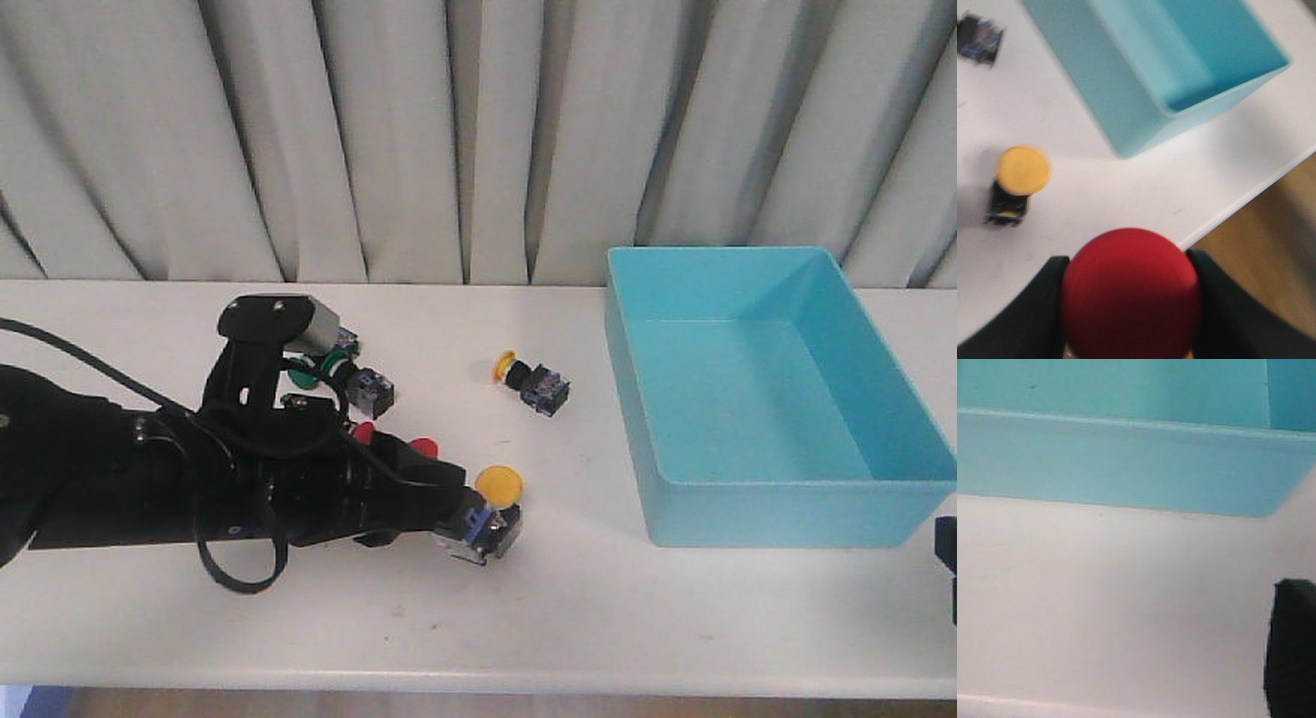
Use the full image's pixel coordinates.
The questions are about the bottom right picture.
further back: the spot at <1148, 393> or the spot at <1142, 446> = spot at <1148, 393>
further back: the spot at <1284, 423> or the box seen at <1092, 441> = spot at <1284, 423>
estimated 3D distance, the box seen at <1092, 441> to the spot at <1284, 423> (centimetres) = 13.0
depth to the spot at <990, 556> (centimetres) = 38.8
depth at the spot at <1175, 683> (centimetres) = 37.3
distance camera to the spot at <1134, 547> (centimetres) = 39.9
